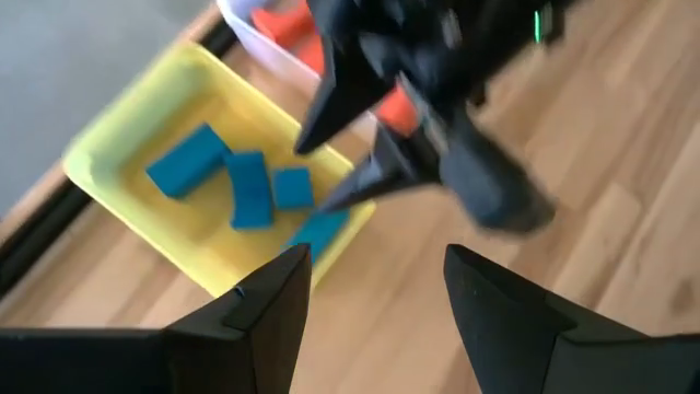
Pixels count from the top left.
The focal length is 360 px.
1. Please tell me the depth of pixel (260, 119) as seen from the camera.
Around 303 millimetres.
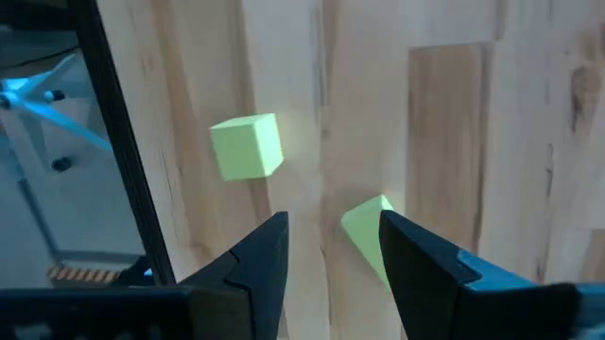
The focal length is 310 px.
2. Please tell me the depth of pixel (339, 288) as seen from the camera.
Around 215 millimetres.
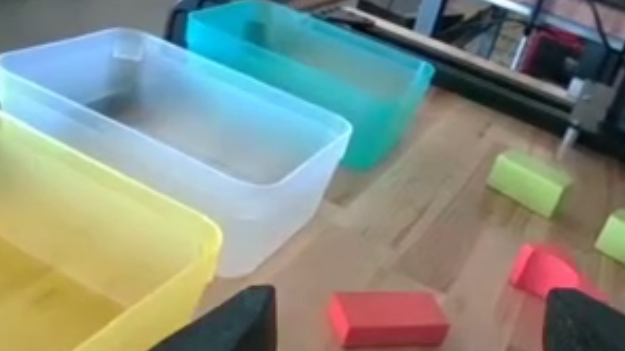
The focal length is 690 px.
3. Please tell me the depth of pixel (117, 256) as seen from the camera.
Around 330 millimetres.
